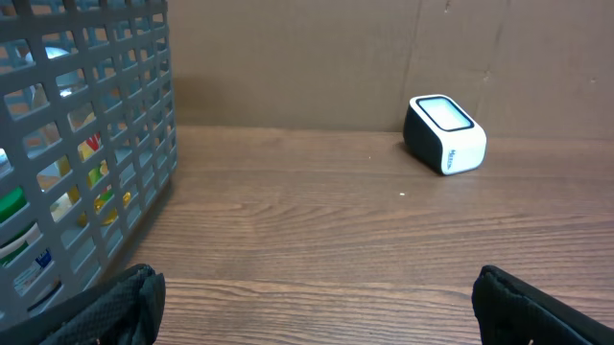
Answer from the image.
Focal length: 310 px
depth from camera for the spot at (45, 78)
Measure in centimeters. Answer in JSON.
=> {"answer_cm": 17.4}
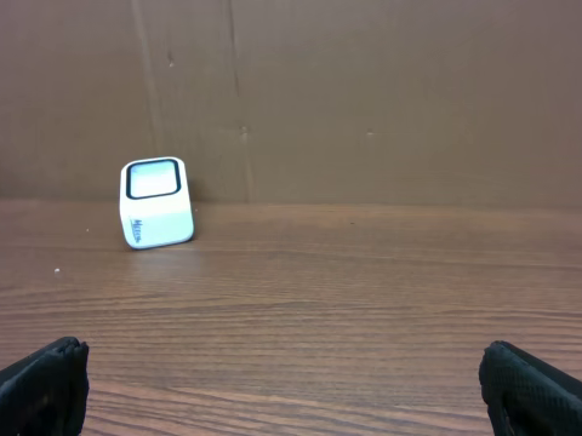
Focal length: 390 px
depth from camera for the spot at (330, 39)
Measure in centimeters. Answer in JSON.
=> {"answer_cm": 53.4}
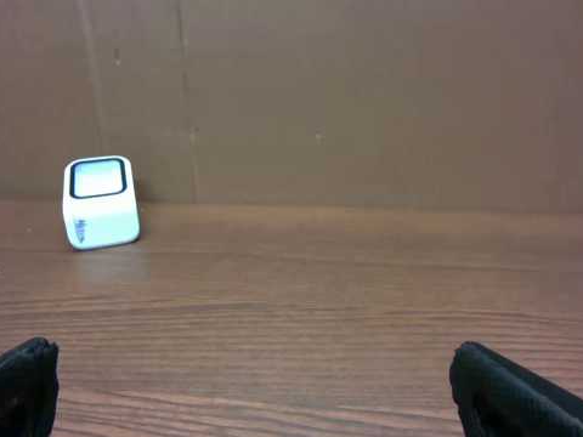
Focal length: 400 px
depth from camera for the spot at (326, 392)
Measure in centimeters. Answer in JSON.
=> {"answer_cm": 31.1}
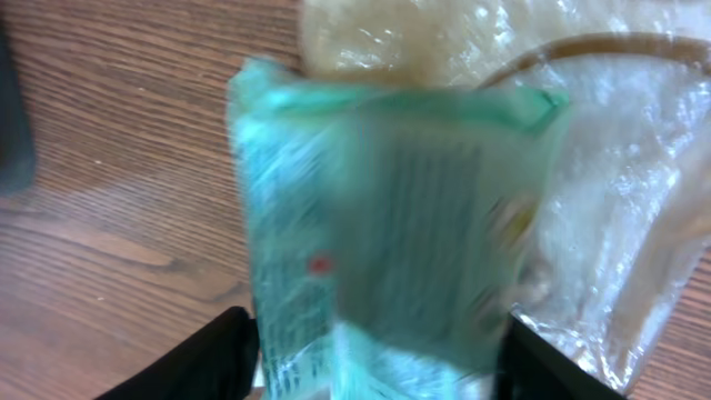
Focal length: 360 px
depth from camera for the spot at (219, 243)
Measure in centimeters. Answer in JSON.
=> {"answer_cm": 17.5}
